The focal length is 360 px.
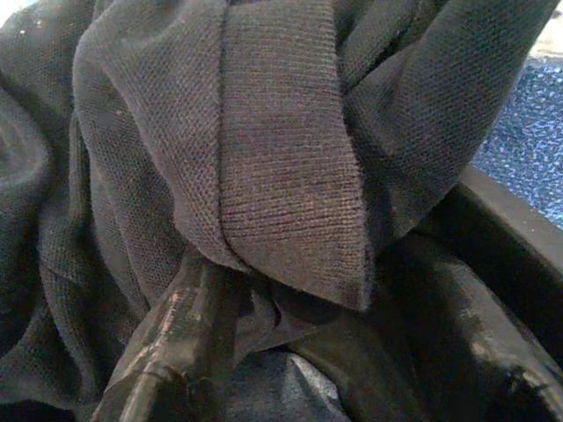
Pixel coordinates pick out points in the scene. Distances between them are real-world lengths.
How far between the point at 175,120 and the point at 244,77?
0.014 m

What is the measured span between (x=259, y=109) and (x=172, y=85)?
16 millimetres

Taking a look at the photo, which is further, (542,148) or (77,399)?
(542,148)

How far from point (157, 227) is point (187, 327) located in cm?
3.3

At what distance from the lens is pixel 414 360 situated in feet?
0.264

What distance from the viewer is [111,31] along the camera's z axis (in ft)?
0.226

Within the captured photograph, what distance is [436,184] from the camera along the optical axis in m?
0.068

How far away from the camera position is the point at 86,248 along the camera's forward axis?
3.68 inches

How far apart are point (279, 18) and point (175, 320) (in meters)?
0.056

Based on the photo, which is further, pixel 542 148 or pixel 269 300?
pixel 542 148

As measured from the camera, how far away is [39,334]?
94 millimetres

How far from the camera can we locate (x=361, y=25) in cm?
7.1

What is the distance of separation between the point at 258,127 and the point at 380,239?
3.3 cm

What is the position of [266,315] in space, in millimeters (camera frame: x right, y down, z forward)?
(-5, 26, 90)

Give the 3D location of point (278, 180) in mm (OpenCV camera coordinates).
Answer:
(-1, -5, 63)

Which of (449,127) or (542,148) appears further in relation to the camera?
(542,148)

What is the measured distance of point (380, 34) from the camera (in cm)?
7.0

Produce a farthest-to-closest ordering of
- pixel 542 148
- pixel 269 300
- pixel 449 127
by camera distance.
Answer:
pixel 542 148
pixel 269 300
pixel 449 127

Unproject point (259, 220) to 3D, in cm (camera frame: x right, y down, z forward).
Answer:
(-0.5, 0.2, 6.3)

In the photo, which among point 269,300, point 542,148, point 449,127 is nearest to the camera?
point 449,127

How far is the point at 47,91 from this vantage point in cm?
9.4

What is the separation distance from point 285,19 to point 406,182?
37mm

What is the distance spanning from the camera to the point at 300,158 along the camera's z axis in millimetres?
63
